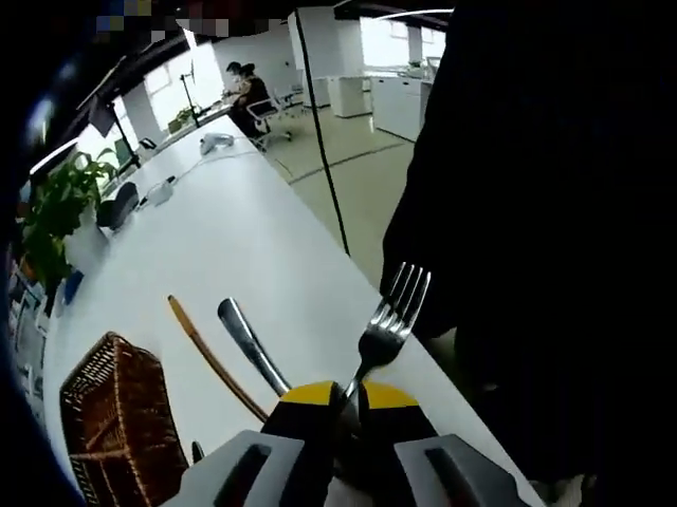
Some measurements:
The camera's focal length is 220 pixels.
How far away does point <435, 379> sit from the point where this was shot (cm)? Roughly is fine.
12
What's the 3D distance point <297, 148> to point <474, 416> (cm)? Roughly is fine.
254
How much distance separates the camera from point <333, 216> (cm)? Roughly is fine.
134
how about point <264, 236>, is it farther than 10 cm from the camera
Yes.
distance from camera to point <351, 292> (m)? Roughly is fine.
0.16
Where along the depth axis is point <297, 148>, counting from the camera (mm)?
2074
